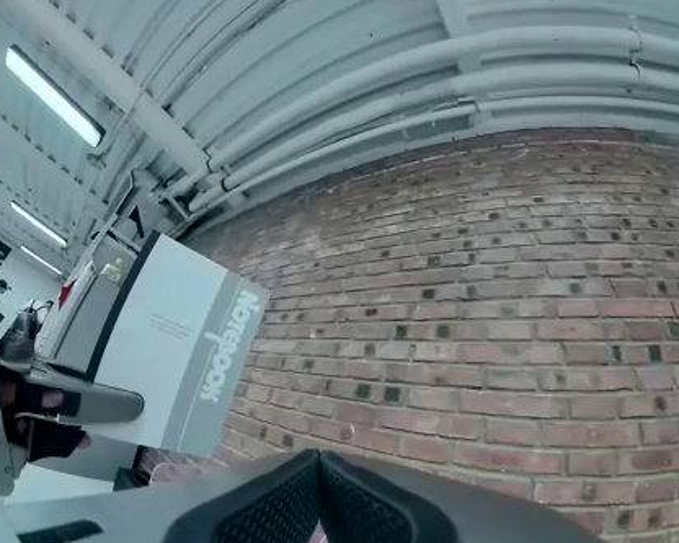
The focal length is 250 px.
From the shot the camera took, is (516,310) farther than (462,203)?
No

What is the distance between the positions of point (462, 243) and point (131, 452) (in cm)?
160.2

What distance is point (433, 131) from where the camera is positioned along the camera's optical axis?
1.234 metres

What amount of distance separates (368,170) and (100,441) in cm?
183.7

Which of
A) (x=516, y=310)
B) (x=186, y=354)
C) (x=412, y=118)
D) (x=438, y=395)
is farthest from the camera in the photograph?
(x=412, y=118)

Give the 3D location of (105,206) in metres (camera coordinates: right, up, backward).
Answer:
(-3.111, 1.071, -2.569)

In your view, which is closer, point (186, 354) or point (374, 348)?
point (186, 354)

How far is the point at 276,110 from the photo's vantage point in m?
1.581

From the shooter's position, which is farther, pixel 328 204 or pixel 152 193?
pixel 152 193

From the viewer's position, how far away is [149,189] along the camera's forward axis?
200.3cm

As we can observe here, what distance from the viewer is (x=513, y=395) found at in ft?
1.417

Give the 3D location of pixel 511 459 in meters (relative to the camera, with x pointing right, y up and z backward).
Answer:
(0.362, -0.352, -0.350)

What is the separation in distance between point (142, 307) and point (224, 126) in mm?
2043

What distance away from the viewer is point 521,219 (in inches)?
28.07

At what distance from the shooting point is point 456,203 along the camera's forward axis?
88.1 centimetres

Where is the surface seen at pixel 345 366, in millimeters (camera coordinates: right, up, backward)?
(19, -266, -659)

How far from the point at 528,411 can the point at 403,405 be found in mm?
280

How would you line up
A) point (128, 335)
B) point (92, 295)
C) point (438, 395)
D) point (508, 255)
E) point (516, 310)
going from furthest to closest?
point (92, 295) → point (508, 255) → point (516, 310) → point (438, 395) → point (128, 335)

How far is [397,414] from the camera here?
1.680ft

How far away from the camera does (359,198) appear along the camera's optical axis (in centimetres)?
118.4

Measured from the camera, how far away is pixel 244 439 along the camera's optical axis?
63.1cm

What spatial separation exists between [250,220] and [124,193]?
1.582m

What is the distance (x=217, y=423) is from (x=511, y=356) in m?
0.600
